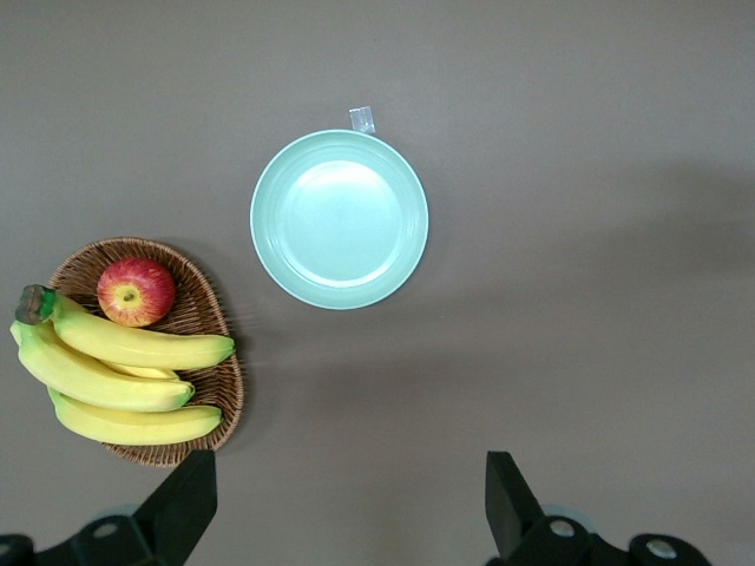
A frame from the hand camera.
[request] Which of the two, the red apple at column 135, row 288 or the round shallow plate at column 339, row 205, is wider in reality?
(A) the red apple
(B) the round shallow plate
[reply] (B) the round shallow plate
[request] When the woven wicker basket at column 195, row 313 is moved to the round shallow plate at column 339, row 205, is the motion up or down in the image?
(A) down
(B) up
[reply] (B) up
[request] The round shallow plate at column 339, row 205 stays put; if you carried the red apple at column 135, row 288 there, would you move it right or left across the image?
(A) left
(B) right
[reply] (B) right
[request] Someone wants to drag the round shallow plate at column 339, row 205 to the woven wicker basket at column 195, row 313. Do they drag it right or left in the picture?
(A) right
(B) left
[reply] (B) left
